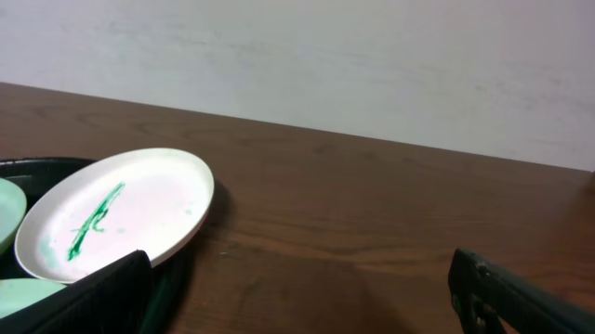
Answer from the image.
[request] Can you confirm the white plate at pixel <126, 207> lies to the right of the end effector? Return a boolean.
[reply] false
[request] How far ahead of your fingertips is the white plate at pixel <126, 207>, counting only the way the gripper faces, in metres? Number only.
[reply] 0.201
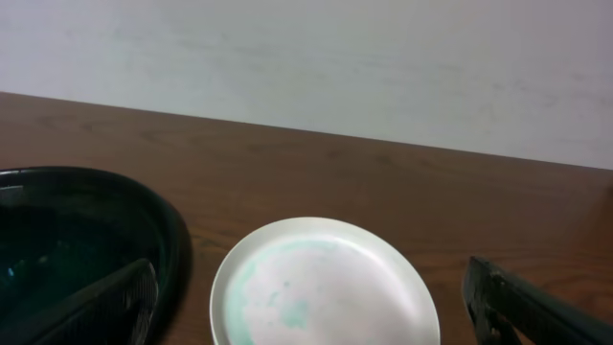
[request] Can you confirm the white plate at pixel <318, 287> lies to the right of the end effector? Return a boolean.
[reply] true
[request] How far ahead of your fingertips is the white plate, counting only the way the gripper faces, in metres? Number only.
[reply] 0.144
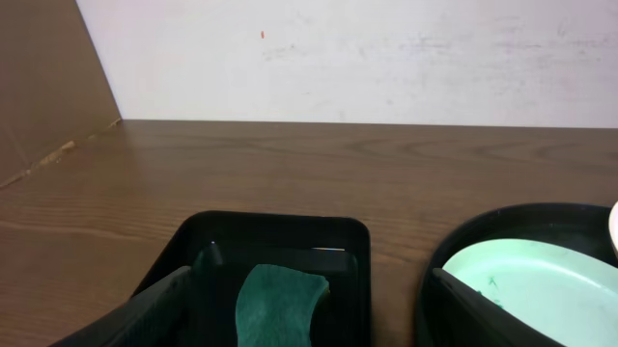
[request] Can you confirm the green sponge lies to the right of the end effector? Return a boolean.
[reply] false
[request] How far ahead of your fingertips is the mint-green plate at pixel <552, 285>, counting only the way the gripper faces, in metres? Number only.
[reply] 0.131
